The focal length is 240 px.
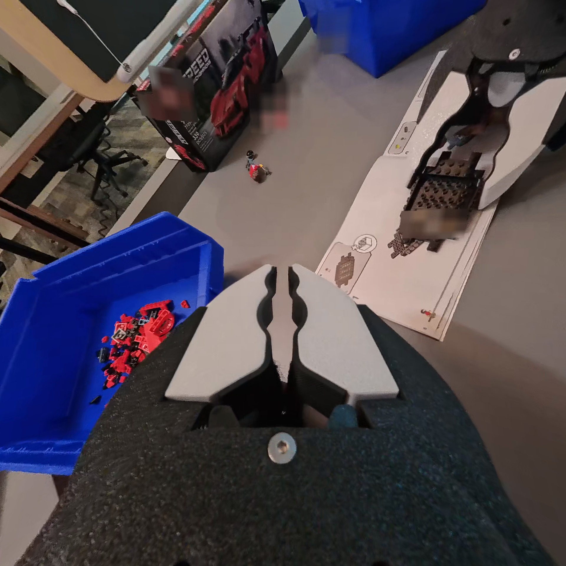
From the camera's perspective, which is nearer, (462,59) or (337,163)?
(462,59)

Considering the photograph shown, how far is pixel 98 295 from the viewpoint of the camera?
1.219ft

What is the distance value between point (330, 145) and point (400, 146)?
9.7 cm

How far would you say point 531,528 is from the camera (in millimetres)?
139

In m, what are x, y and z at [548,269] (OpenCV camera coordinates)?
(0.206, -0.011, 0.184)

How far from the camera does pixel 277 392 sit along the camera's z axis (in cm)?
23.1

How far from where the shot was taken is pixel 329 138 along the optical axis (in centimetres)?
35.3

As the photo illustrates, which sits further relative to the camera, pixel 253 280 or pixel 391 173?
pixel 391 173

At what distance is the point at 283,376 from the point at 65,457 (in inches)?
7.46

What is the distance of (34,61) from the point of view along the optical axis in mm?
3509

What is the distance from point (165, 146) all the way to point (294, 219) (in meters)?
2.685

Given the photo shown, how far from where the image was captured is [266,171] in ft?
1.230

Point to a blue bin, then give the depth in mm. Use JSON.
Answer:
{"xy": [76, 306], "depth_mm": 378}

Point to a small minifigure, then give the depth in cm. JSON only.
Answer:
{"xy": [257, 171], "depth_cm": 36.6}

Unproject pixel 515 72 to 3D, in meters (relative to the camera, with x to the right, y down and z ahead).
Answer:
(0.181, -0.164, 0.185)

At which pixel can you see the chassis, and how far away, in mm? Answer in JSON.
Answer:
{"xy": [444, 187], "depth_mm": 231}

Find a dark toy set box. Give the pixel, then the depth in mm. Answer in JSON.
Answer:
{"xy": [220, 101], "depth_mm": 406}

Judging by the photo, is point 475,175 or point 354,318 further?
point 475,175

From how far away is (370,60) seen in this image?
34.9 centimetres

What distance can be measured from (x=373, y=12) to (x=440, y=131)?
0.217 meters

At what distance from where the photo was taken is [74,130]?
1.257 metres
